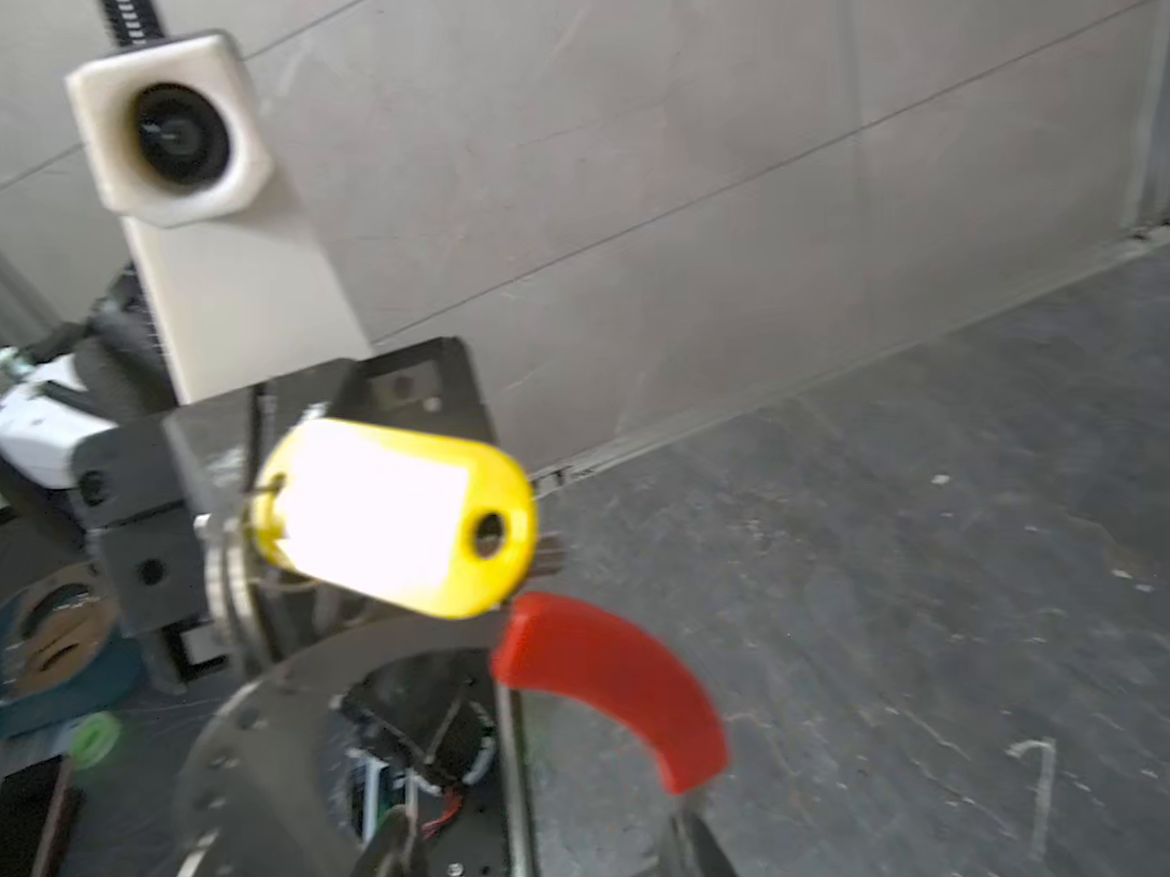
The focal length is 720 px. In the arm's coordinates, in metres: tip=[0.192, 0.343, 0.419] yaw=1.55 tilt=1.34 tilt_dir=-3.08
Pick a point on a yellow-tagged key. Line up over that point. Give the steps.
Yellow-tagged key: at (396, 514)
Going straight down, the gripper lands: below the picture
Error right in the picture ≈ -0.010 m
Error up in the picture ≈ 0.029 m
Picture right, in the arm's axes = (cos(yaw), sin(yaw)) = (cos(1.55), sin(1.55)) = (0.021, 1.000)
Picture up, in the arm's axes = (-sin(yaw), cos(yaw)) = (-1.000, 0.021)
Move = error right × picture right + error up × picture up = -0.010 × (0.021, 1.000) + 0.029 × (-1.000, 0.021) = (-0.029, -0.009) m
Target = tip + move = (0.192, 0.343) + (-0.029, -0.009) = (0.163, 0.334) m
Distance to move = √((-0.029)² + (-0.009)²) = 0.030 m
Already lined up (within 0.02 m)? 0.030 ≥ 0.02, so no
